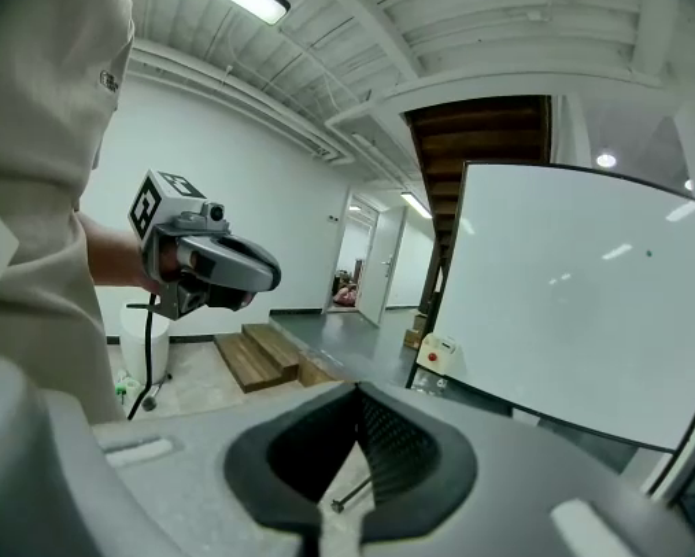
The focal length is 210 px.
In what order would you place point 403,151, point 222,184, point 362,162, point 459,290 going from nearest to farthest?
1. point 459,290
2. point 222,184
3. point 403,151
4. point 362,162

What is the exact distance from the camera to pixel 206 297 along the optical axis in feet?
0.726

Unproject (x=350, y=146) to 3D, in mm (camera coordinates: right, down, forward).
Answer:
(23, -1702, 2402)

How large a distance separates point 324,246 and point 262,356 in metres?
1.718

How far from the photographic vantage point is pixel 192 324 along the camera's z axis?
1880 millimetres

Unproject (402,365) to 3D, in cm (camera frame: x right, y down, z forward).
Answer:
(54.8, 88.0, 195.1)

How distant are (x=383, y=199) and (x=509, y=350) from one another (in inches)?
141.36

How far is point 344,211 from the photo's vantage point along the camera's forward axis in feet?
10.161

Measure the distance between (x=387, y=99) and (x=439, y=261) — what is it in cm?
220.9

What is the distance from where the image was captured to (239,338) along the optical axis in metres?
2.121

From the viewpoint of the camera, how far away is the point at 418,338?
7.980 feet

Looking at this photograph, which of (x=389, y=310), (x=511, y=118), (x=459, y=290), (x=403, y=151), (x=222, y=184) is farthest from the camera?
(x=389, y=310)

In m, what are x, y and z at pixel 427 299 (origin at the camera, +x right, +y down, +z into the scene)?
(1.204, 0.323, 2.997)

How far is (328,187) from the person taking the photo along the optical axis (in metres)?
2.804

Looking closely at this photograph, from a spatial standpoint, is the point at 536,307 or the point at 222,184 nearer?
the point at 536,307

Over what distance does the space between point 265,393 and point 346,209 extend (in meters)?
2.639

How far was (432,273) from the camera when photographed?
9.693 ft

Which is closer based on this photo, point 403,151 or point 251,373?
point 251,373

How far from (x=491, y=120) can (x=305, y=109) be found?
1.946m

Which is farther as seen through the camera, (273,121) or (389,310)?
(389,310)

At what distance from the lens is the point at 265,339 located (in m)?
2.066

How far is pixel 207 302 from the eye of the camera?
225 millimetres

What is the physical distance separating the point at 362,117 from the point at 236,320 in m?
2.663
